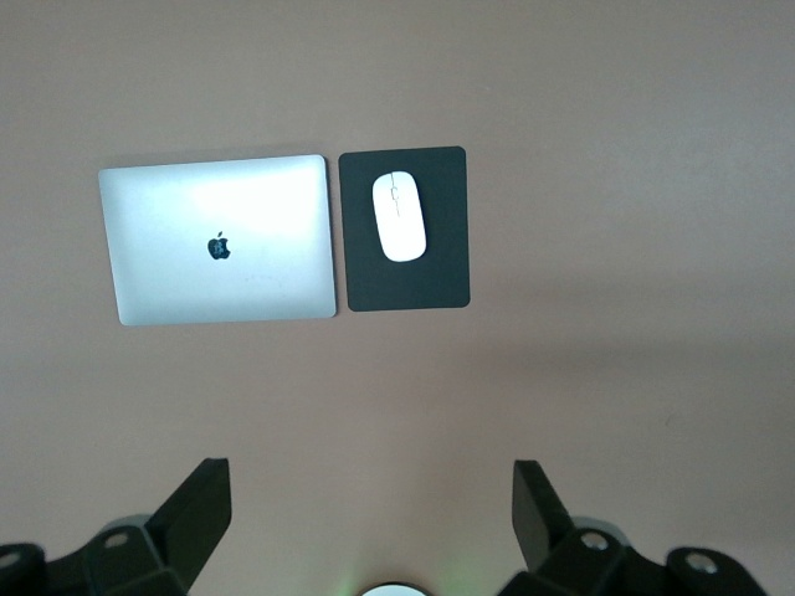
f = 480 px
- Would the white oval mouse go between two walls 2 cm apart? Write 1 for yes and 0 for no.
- 0
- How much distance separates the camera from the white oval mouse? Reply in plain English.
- I'd estimate 60.7 cm.
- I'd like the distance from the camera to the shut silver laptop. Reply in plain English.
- Roughly 63.5 cm from the viewpoint.
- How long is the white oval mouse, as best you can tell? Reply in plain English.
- around 11.3 cm
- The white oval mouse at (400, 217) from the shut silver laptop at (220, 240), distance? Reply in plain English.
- Estimated: 24.1 cm.
